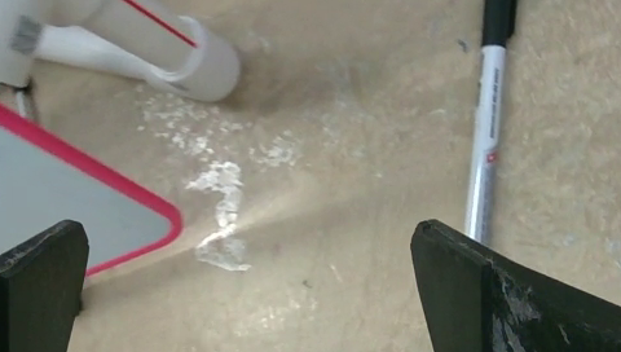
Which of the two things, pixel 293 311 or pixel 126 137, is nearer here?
pixel 293 311

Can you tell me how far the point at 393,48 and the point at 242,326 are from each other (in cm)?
15.9

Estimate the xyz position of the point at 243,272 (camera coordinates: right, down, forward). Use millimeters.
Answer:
(-35, 50, 291)

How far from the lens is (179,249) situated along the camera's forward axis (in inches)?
12.01

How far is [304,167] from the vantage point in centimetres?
28.7

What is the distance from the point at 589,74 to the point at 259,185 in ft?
0.522

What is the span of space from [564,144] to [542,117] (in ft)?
0.048

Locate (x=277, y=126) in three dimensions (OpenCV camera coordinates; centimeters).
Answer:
(-1.8, -2.6, 29.5)

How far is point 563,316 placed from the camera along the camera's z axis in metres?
0.086

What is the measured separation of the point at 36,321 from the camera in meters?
0.110

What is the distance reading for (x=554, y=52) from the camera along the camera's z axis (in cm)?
25.6

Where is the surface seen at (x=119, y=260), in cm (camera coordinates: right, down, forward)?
(-10.1, 4.5, 28.9)

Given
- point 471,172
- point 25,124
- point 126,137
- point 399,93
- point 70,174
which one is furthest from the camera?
point 126,137

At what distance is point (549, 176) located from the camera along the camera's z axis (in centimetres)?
25.1

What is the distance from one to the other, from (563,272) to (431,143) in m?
0.078

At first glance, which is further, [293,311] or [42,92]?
[42,92]

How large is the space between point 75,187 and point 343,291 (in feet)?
0.436

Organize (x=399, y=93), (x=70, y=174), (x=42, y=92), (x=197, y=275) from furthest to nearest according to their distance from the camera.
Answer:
(x=42, y=92) > (x=197, y=275) > (x=399, y=93) > (x=70, y=174)

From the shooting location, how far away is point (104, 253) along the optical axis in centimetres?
27.9

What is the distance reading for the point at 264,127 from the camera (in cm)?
29.7

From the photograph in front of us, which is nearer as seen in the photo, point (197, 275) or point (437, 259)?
point (437, 259)

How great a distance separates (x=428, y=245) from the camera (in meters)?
0.142

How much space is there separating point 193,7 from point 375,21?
109 millimetres
